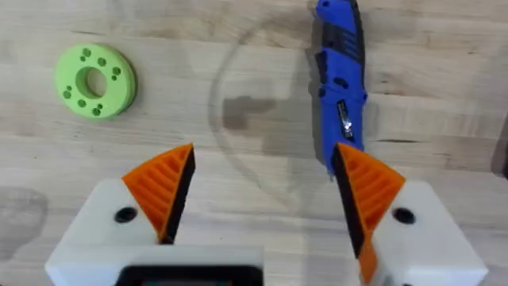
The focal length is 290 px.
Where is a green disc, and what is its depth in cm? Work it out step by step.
Pixel: (89, 56)
Opposite edges: (56, 81), (135, 81)
Size in the image = 135 - 56 = 79 px
True size ≈ 9.0 cm
Depth = focal length * true size / size in the image = 290 * 9.0 / 79 = 33.0 cm
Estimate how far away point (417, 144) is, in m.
0.38
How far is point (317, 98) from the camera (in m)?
0.36
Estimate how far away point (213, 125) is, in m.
0.38
